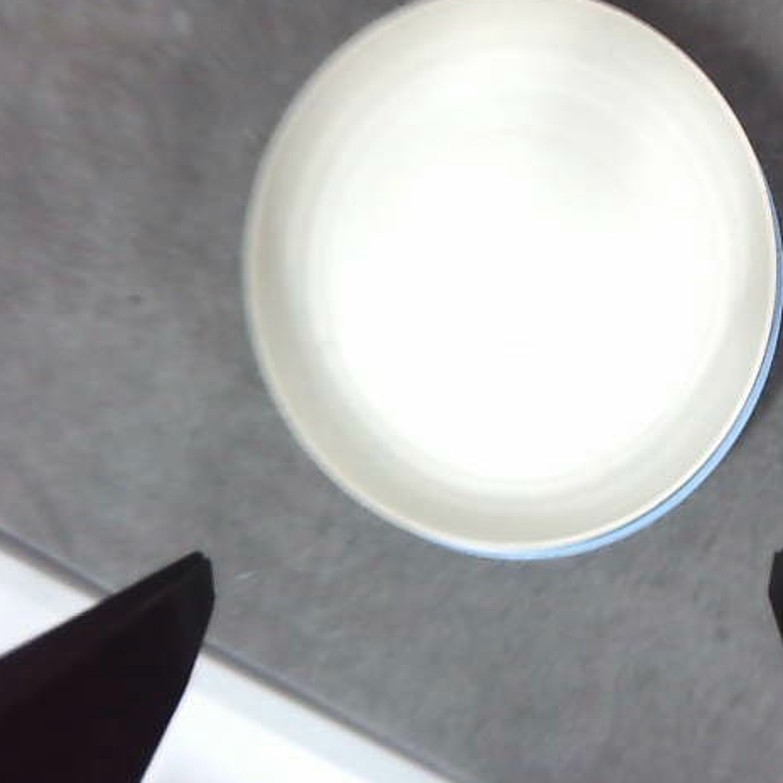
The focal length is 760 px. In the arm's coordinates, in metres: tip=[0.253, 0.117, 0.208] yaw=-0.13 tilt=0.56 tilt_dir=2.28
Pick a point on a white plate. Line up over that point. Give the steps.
White plate: pixel (513, 255)
Going straight down, the gripper lands at: (688, 471)
Offset right in the picture ≈ -0.071 m
Offset up in the picture ≈ 0.083 m
Picture right, in the arm's axes = (cos(yaw), sin(yaw)) = (cos(-0.13), sin(-0.13)) = (0.992, -0.130)
Picture up, in the arm's axes = (-sin(yaw), cos(yaw)) = (0.130, 0.992)
Move = offset right × picture right + offset up × picture up = -0.071 × (0.992, -0.130) + 0.083 × (0.130, 0.992) = (-0.060, 0.092) m
Target = tip + move = (0.253, 0.117) + (-0.060, 0.092) = (0.193, 0.209) m
Length of the move = √((-0.060)² + 0.092²) = 0.110 m
Lined up before the move (within 0.02 m)? 0.110 ≥ 0.02, so no
